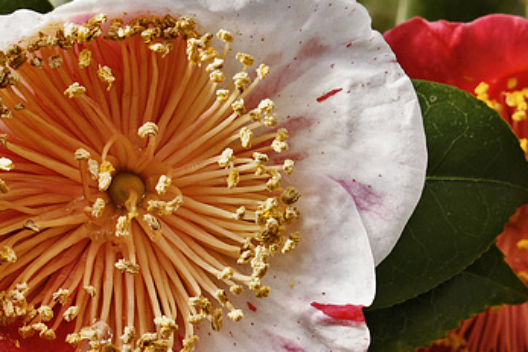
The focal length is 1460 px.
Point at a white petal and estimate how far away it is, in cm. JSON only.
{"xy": [305, 70], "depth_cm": 20.0}
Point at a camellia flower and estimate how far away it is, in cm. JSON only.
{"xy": [151, 201], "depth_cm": 20.7}
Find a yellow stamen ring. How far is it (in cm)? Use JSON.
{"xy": [124, 189], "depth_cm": 21.8}
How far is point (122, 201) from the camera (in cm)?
21.8
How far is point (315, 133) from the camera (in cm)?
20.1
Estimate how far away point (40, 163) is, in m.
0.207
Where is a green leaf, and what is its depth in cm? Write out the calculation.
Position in the image: (455, 194)
Edge pixels: (416, 296), (489, 107)
Apparent size = sqrt((489 - 416)**2 + (296 - 107)**2) = 203 px
Physical size ~ 2.8 cm
Depth = focal length * physical size / apparent size = 1460 * 2.8 / 203 = 20.1 cm
